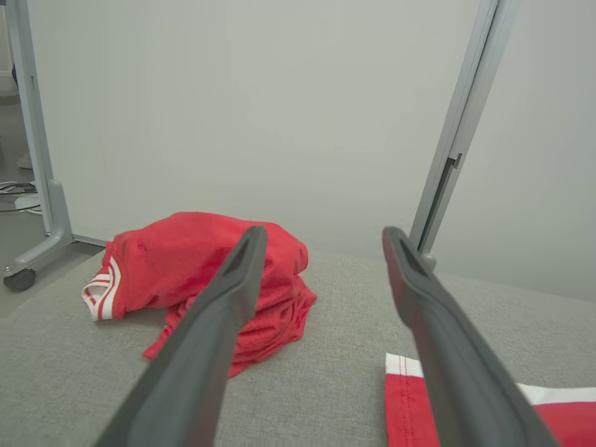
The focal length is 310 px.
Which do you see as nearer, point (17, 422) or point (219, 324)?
point (219, 324)

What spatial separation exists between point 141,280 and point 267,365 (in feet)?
0.453

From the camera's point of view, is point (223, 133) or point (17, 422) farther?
point (223, 133)

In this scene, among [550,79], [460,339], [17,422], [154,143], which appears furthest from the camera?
[154,143]

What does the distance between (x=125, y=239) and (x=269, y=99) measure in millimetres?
475

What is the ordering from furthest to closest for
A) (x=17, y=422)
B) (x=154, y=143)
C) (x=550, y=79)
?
(x=154, y=143) > (x=550, y=79) > (x=17, y=422)

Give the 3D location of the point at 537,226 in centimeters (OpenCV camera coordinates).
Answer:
(56.7, 0.8, 65.8)

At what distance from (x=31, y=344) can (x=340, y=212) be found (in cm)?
59.2

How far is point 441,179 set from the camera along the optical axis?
67.9 centimetres

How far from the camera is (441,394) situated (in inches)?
2.38

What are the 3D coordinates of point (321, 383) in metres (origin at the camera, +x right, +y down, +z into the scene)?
(0.021, 0.139, 0.265)

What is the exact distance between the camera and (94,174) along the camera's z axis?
86.7 centimetres

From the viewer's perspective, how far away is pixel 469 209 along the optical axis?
0.683m

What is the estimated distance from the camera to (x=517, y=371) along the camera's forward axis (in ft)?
0.921

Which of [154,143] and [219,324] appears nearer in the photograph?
[219,324]

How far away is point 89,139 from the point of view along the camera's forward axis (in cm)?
82.4

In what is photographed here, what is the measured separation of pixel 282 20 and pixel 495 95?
1.514 feet

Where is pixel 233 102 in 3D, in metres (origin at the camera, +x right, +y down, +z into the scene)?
(-0.142, -0.271, 0.699)

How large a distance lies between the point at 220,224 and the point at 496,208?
661 mm

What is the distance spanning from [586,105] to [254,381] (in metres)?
0.773

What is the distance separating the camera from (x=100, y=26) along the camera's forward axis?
0.692 metres

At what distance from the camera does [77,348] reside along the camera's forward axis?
286 mm

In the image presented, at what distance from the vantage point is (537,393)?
0.249 m
